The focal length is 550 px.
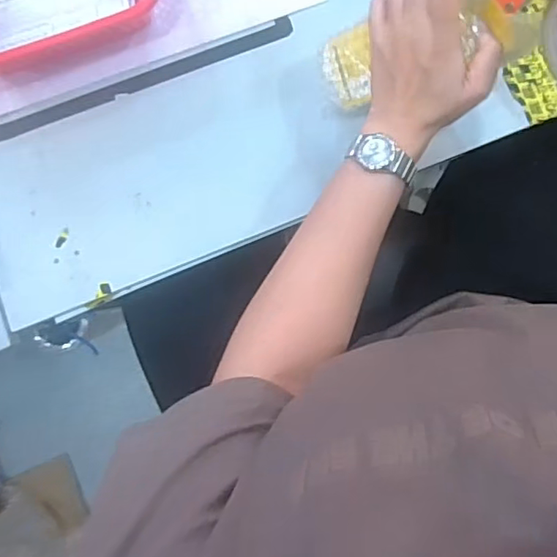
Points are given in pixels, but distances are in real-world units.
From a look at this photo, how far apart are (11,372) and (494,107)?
45.83 inches

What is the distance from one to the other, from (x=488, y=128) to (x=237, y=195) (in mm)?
251

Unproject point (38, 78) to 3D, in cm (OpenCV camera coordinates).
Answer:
(-22.6, -19.6, 52.1)

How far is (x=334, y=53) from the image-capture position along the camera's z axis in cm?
43.9

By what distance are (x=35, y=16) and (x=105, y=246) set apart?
0.220 metres

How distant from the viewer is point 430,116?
1.225 feet

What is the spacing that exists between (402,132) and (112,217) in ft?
0.952

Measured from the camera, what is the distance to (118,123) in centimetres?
52.7

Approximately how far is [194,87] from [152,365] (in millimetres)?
281

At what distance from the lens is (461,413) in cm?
22.9

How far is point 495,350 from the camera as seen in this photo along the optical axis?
10.24 inches

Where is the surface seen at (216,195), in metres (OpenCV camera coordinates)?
(-0.057, -0.087, 0.534)

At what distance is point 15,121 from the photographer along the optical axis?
0.530m

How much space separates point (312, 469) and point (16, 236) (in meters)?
0.404

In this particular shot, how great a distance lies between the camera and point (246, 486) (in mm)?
269

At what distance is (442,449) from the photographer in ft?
0.739

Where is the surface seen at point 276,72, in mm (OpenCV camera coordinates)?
(0, -205, 513)

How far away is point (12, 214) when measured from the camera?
1.751 ft
